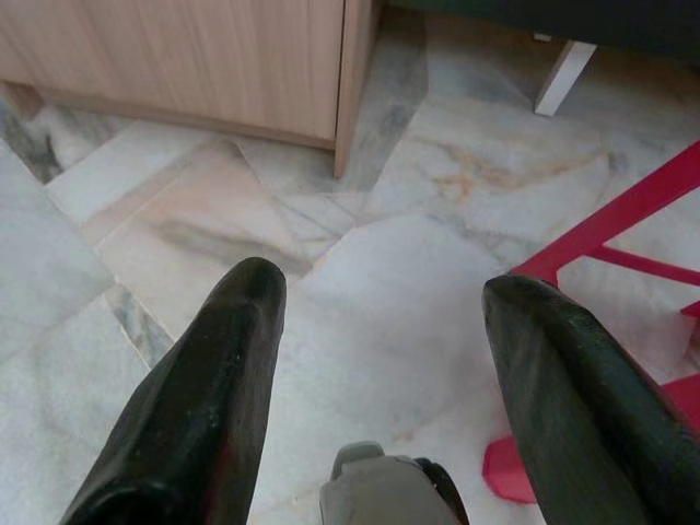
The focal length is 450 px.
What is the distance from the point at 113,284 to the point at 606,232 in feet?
2.15

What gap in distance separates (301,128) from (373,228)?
7.67 inches

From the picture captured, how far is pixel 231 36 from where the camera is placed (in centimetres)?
56.1

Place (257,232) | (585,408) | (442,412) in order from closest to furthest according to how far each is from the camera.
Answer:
1. (585,408)
2. (442,412)
3. (257,232)

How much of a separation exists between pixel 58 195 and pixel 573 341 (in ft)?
2.73

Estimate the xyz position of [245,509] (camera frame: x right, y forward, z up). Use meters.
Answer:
(-0.017, 0.070, -0.040)

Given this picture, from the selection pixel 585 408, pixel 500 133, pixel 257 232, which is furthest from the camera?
pixel 500 133

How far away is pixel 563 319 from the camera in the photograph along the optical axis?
7.3 centimetres

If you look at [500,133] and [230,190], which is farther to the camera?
[500,133]

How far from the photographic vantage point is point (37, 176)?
2.396 ft

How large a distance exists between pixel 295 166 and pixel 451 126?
316 millimetres

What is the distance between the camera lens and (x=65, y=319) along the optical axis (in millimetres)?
625

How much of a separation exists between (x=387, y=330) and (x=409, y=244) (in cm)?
15.5

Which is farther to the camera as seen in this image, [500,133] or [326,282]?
[500,133]

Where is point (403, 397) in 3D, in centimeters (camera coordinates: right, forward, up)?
(6.9, 61.4, -19.0)

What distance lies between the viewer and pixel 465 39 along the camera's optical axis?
3.236ft

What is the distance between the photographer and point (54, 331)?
61.6 cm

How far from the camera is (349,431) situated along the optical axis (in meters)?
0.59

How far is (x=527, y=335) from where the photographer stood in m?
0.08

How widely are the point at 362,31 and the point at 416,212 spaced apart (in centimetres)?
29.4

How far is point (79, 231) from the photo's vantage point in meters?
0.69

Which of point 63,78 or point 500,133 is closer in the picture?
point 63,78

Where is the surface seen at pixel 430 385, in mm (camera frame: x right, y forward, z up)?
(109, 625, -177)
